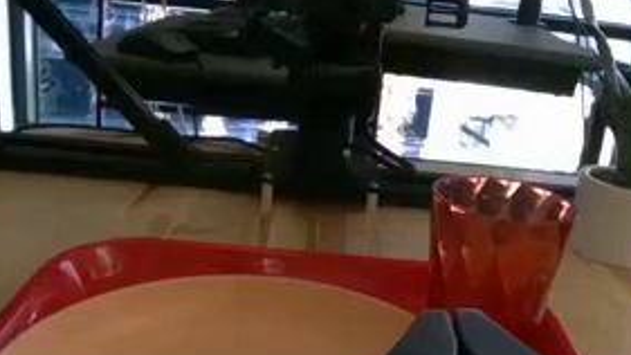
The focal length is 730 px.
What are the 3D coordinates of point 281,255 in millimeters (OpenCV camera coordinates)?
(-24, 58, 546)

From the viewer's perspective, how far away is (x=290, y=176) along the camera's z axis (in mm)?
763

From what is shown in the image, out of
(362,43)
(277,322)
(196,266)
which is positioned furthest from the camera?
(362,43)

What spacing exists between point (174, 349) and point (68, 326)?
6.3 cm

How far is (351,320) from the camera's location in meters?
0.462

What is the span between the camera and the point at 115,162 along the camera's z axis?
2.547ft

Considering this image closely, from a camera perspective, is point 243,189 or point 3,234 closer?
point 3,234

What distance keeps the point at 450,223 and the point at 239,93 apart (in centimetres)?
68.1

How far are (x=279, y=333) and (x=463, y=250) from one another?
127 millimetres

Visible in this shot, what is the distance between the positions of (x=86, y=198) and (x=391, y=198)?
305mm

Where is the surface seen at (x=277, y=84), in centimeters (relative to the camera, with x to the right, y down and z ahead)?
(-5.2, -13.4, 107.6)

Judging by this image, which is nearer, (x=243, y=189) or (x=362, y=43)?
(x=362, y=43)

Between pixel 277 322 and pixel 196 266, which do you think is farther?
pixel 196 266

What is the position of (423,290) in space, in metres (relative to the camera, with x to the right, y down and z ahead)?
(0.081, 0.085, 0.534)

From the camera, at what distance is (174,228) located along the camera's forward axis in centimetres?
65.8

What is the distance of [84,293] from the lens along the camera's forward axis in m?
0.512

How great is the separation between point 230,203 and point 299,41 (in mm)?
174

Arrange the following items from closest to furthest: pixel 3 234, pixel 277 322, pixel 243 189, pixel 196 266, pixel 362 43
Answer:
pixel 277 322 → pixel 196 266 → pixel 3 234 → pixel 362 43 → pixel 243 189

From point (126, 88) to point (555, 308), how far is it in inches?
18.21

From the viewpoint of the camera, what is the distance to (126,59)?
3.584 feet

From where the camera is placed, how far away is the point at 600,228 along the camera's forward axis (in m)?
0.661

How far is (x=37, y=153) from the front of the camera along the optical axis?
776 millimetres

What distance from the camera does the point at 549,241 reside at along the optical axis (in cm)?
43.8
